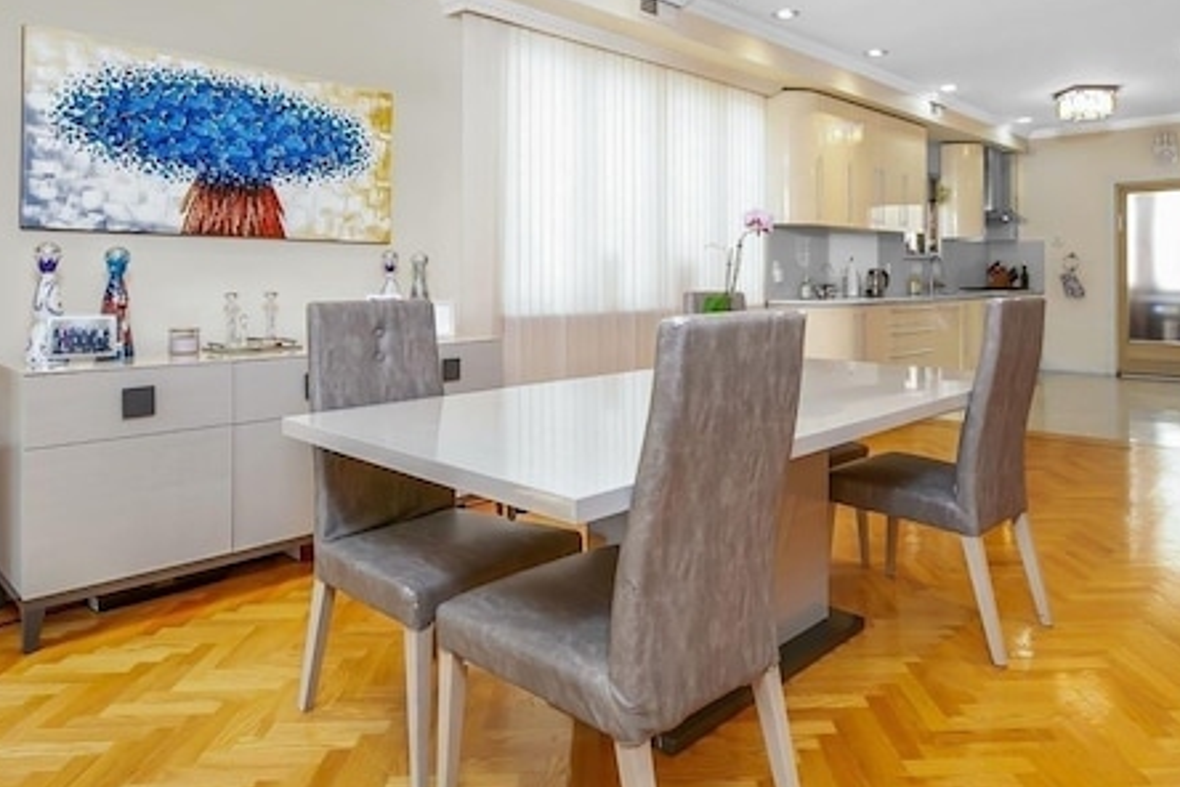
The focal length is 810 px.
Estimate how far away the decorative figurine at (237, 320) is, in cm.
322.5
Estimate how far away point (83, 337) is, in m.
2.674
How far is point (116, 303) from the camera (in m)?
2.832
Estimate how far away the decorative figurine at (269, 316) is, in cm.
332.6
